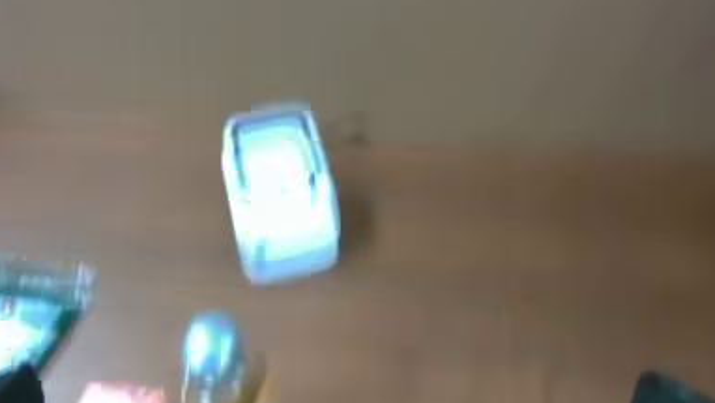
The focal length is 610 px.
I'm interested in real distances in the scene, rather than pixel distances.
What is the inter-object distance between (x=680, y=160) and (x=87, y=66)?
0.683 m

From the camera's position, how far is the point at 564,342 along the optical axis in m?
0.502

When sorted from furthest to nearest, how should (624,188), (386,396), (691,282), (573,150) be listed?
(573,150) > (624,188) > (691,282) > (386,396)

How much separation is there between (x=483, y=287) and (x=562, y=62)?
0.814 feet

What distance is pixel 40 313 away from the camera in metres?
0.528

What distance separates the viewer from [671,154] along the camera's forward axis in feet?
2.198

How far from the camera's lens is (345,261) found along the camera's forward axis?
1.889ft

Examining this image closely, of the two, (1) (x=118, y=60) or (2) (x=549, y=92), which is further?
(1) (x=118, y=60)

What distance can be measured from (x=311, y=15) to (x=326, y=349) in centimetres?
33.5

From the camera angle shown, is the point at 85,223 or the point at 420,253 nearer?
the point at 420,253

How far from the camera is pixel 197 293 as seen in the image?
1.816 ft

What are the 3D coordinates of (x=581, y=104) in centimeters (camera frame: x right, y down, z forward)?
(23.7, -10.4, 65.0)

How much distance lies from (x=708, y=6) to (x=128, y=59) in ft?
1.982

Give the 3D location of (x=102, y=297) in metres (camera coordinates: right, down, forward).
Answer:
(-0.236, 0.088, 0.554)

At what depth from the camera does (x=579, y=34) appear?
59.5cm

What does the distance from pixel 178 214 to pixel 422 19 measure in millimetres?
321

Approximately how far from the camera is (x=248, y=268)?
1.823 ft

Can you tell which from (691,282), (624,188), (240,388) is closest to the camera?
(240,388)

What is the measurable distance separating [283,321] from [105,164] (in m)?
0.323

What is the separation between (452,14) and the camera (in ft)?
1.963

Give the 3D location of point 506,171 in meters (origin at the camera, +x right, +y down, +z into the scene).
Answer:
(0.160, -0.033, 0.660)

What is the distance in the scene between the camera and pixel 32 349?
1.637 feet

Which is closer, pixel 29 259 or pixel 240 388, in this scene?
pixel 240 388
